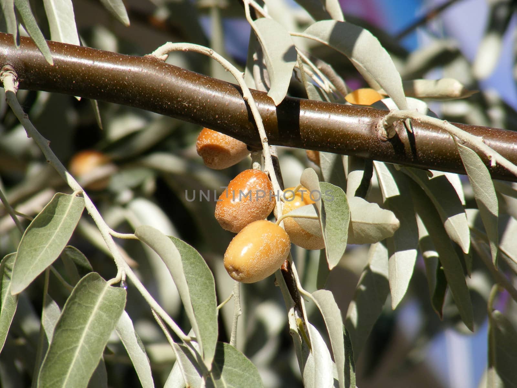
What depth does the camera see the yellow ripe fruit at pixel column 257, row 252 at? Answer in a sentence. I'd say 6.7 inches.
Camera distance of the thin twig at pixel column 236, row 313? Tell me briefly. 7.1 inches.
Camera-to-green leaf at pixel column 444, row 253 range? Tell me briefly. 8.3 inches.
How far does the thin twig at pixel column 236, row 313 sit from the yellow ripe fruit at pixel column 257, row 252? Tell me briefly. Roughly 0.8 inches in a straight line.
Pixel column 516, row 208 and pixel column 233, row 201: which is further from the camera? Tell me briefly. Pixel column 516, row 208, by depth.
